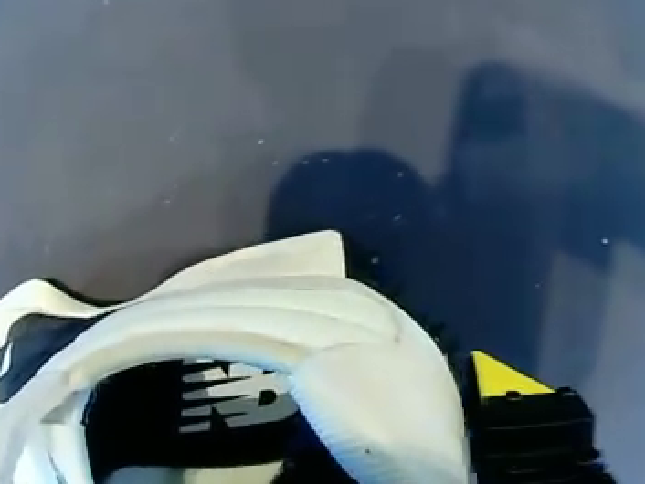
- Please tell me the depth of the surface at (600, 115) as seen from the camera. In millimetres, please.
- Maybe 159mm.
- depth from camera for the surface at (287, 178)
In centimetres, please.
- Close to 16.1cm.
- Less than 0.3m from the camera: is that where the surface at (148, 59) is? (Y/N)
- Y
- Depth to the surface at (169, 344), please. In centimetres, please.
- Approximately 9.3cm.
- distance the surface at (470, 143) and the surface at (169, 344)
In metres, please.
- Around 0.145m.
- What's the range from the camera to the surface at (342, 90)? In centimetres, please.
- 15.9cm, roughly.
